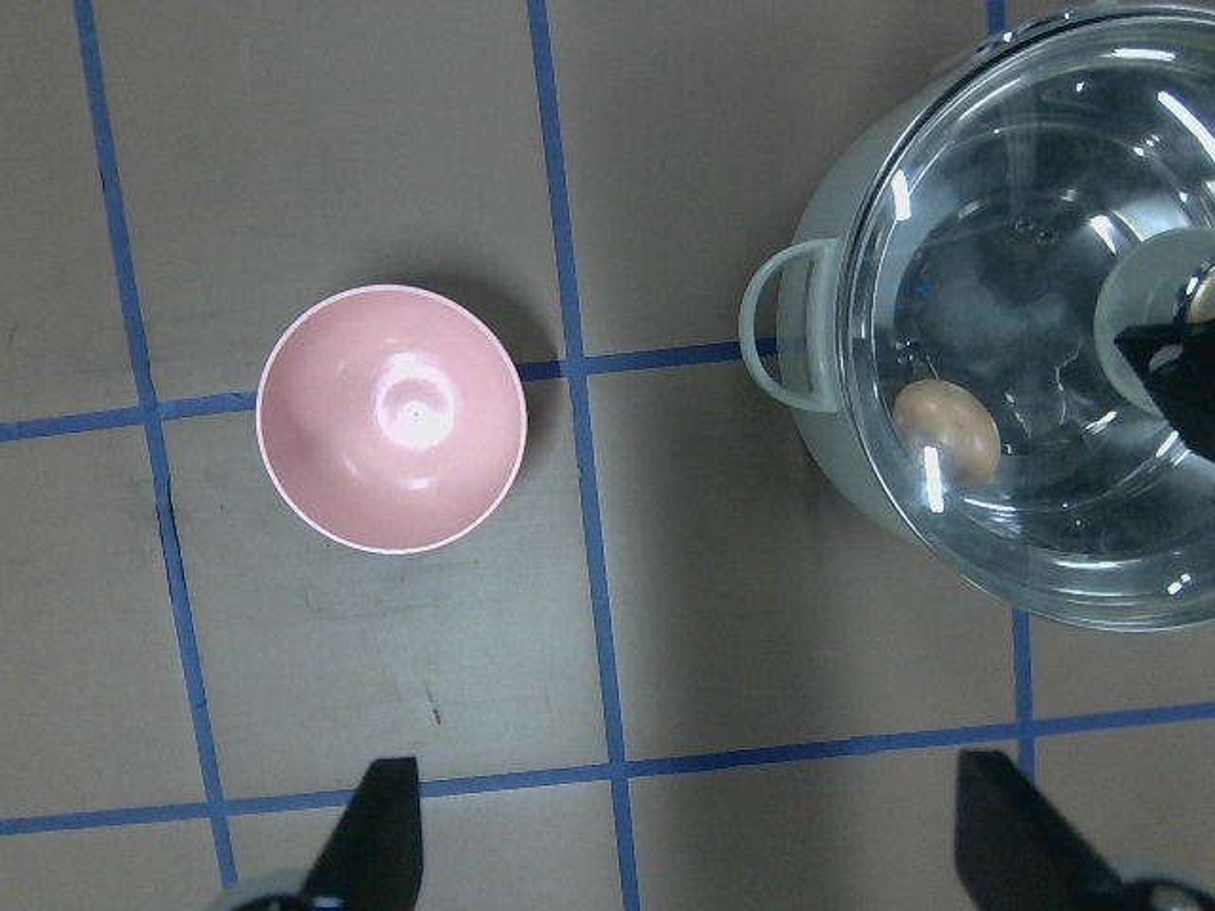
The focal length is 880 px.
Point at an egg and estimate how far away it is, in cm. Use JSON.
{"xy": [938, 416], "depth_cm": 41.5}
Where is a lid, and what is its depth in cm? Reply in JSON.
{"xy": [1001, 260], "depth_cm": 44.2}
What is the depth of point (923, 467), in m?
0.37
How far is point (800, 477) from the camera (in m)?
0.50
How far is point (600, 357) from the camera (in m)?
0.49
